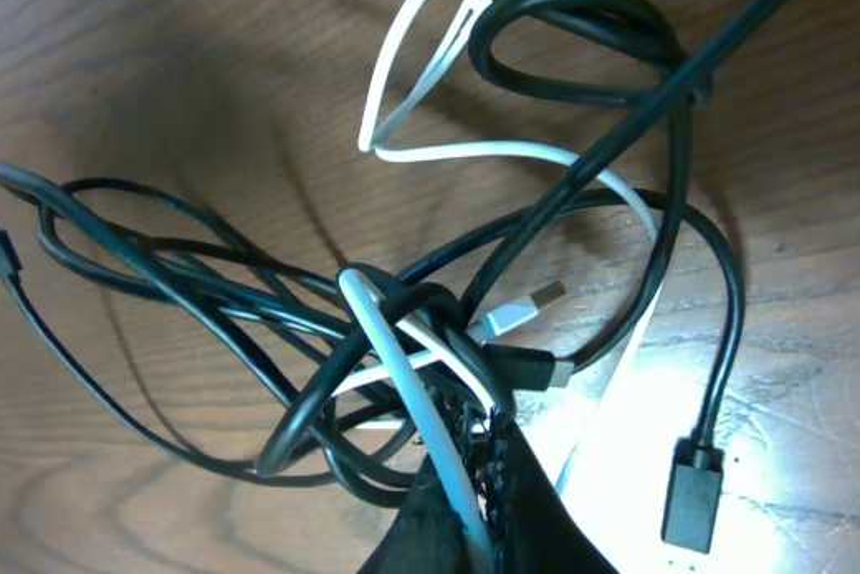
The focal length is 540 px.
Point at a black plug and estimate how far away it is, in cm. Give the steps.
Pixel: (693, 488)
Edge pixels: (667, 491), (717, 500)
Span in pixels = sqrt((717 - 667)^2 + (500 - 491)^2) = 51 px
True span: about 1.5 cm
Distance = focal length * true span / span in pixels = 540 * 1.5 / 51 = 15.9 cm
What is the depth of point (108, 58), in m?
0.252
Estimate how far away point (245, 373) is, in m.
0.247
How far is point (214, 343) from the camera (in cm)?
25.3
